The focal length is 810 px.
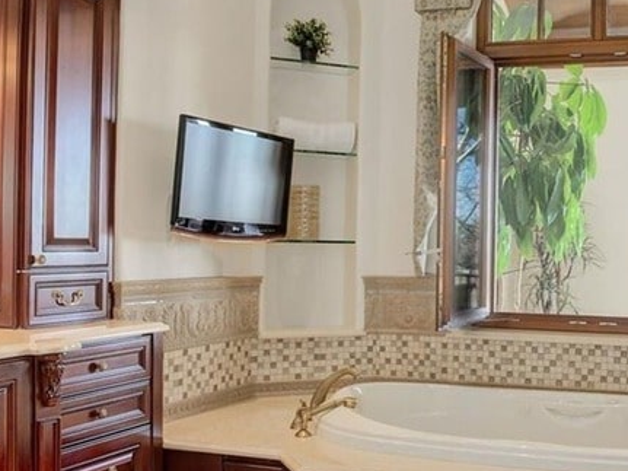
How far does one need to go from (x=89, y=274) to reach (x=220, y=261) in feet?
2.36

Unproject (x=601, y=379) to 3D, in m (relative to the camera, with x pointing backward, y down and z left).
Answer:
(-3.42, 0.64, -1.27)

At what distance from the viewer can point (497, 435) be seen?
3.43 meters

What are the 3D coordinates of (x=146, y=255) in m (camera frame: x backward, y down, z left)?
(-3.38, 0.08, 0.60)

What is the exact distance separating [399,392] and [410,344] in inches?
12.5

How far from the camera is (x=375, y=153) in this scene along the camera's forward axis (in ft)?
13.2

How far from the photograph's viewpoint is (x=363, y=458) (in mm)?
2761

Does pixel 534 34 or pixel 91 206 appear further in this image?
pixel 534 34

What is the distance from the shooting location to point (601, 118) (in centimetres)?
397

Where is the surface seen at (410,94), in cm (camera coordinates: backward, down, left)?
(-396, -69, -48)

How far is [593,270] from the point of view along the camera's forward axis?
13.0ft

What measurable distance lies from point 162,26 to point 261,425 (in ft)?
5.28

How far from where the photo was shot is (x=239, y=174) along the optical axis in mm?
3510

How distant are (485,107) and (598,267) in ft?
3.27

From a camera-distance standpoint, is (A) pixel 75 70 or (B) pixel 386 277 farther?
(B) pixel 386 277

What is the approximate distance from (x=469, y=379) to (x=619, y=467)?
136 cm

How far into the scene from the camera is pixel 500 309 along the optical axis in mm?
4016

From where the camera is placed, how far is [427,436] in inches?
107

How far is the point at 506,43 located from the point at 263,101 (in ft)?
3.90

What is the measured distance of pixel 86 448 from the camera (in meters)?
2.87

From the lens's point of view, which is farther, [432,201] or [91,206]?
[432,201]
